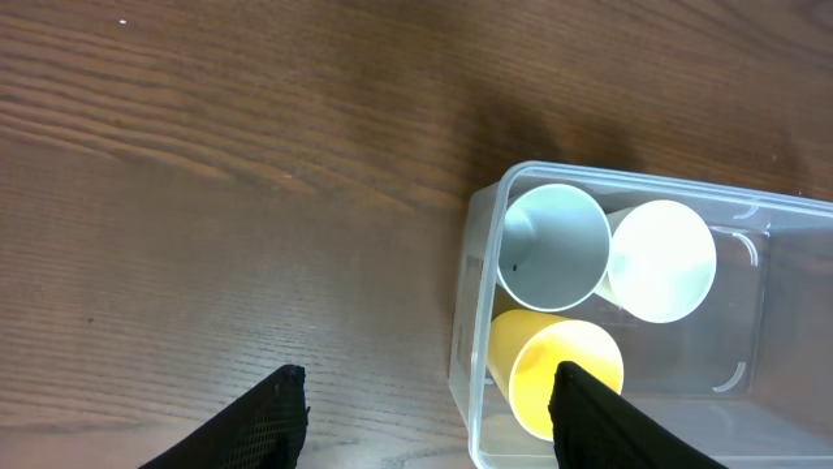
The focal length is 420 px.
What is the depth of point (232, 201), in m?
0.305
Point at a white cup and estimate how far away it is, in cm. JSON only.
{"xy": [556, 229], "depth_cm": 31.1}
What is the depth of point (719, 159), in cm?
38.0
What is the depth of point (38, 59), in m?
0.278
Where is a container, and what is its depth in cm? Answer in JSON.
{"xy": [730, 366], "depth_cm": 39.2}
